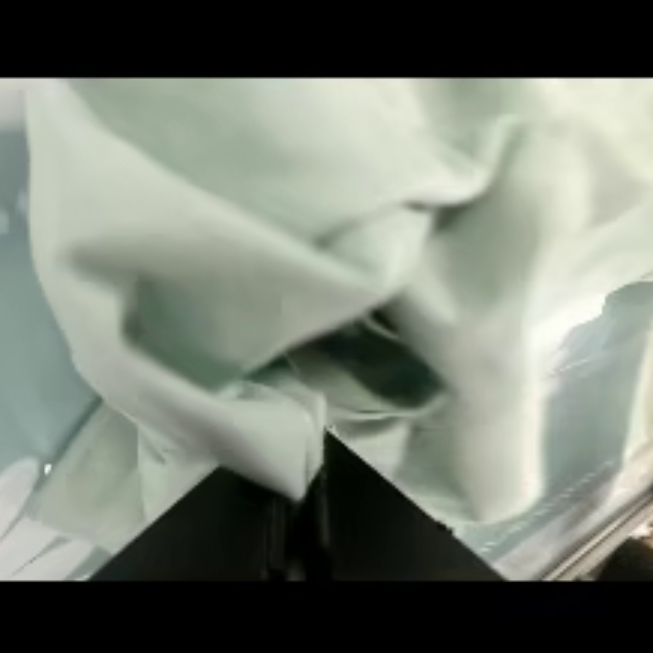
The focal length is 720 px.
### Which object, the spot at 576,564 or the spot at 13,151, has more distance to the camera?
Out of the spot at 576,564 and the spot at 13,151, the one further from the camera is the spot at 576,564.

### Which sits in front relative to the camera, the spot at 588,519 or the spot at 28,295?
For the spot at 588,519 versus the spot at 28,295, closer to the camera is the spot at 28,295.

### Find the depth of the spot at 118,486.
Relative to the camera, the spot at 118,486 sits at a depth of 22.4 centimetres.

### which one is more distant the spot at 31,480 or the spot at 597,558
Measured from the camera, the farther of the spot at 31,480 and the spot at 597,558 is the spot at 597,558.

### Estimate the real-world distance between the spot at 588,519 and the spot at 576,564.
The segment joining the spot at 588,519 and the spot at 576,564 has a length of 3.7 centimetres.

### Tell me how far it is between the spot at 28,295 and the spot at 597,558.
The spot at 597,558 lies at a distance from the spot at 28,295 of about 53.2 centimetres.

### So how far is the spot at 13,151 from the spot at 118,486?
As the crow flies, the spot at 13,151 to the spot at 118,486 is 10.8 centimetres.

